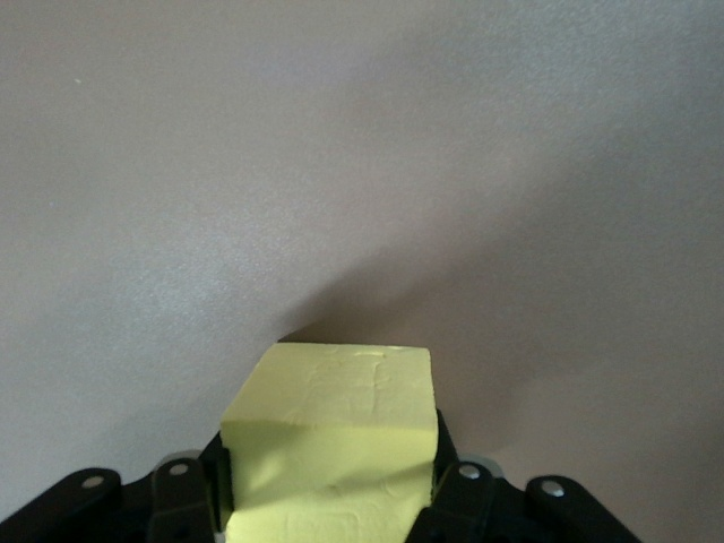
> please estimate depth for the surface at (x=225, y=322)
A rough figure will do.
That's 18 centimetres.
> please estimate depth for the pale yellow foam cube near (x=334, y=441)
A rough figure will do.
That's 12 centimetres.
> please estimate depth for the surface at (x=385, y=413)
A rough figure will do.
That's 13 centimetres.
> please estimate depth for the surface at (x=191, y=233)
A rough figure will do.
That's 17 centimetres.
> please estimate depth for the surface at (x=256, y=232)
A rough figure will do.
That's 17 centimetres.
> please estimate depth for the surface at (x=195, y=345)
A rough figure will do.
That's 18 centimetres.
